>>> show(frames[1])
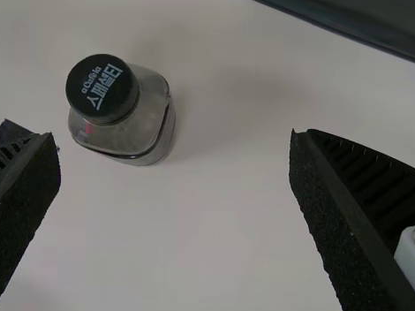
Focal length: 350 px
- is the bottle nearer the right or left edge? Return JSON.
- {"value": "left"}
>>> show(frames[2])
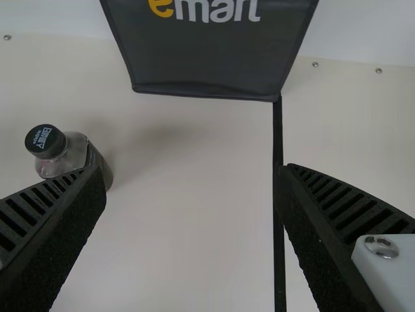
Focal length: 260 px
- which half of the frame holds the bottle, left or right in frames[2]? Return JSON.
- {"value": "left"}
